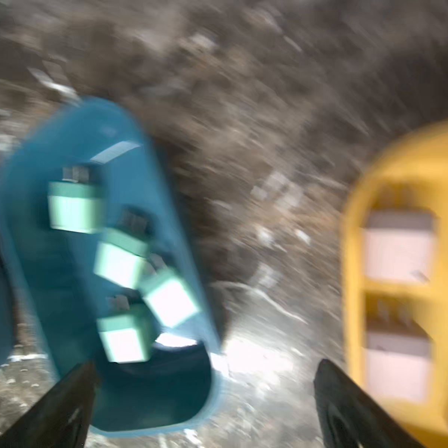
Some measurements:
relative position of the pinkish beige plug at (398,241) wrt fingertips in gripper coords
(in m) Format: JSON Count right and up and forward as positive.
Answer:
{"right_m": 0.13, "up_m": 0.01, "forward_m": 0.08}
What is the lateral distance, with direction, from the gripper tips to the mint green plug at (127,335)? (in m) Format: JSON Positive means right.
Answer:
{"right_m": -0.07}
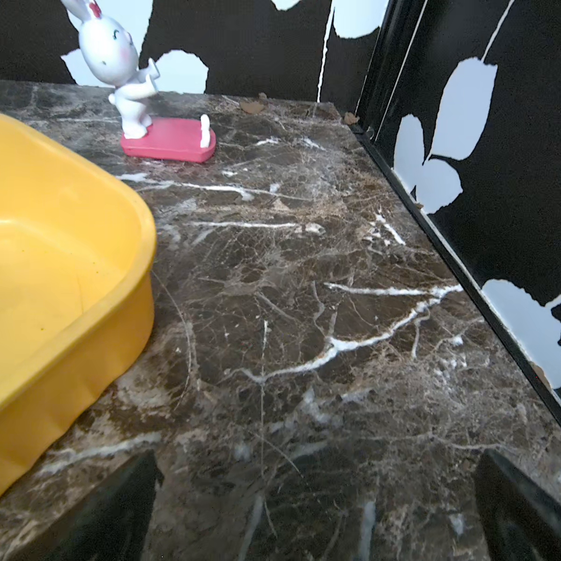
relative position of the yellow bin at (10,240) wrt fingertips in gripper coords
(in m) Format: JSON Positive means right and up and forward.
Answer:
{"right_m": -0.19, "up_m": 0.02, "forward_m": 0.12}
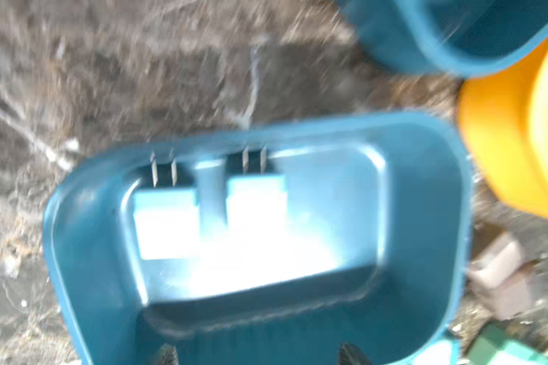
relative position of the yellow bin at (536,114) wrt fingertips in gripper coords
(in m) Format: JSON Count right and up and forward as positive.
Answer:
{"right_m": 0.16, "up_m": 0.07, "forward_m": 0.09}
